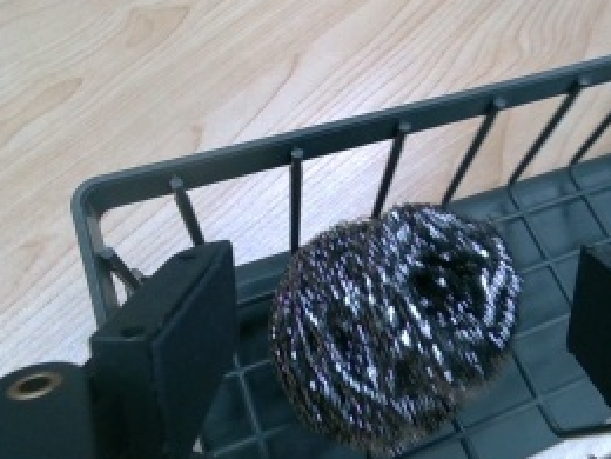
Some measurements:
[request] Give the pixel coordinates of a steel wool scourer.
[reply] (x=391, y=318)
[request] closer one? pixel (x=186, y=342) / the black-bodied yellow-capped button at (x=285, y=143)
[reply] Not visible.
